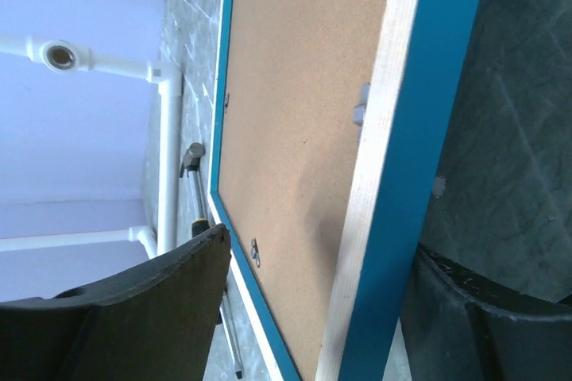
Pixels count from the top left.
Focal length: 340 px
Input: Is the brown backing board at (303, 43) positioned less than 0.08 m from the arm's fingertips? Yes or no?
Output: No
